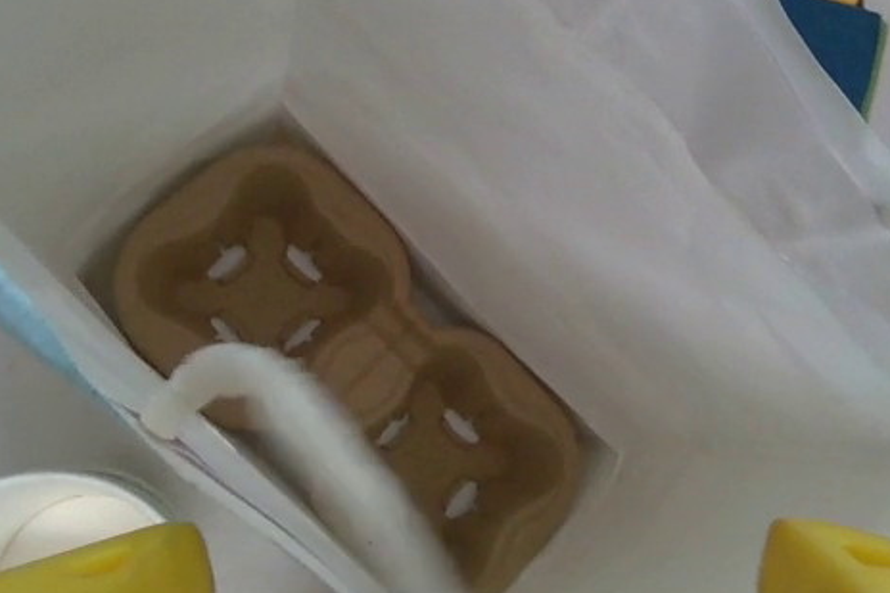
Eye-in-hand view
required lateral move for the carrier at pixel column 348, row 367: left
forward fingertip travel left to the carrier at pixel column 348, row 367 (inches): 7.8
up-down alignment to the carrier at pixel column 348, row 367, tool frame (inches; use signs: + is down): 3.9
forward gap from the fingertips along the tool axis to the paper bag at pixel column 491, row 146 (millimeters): 172
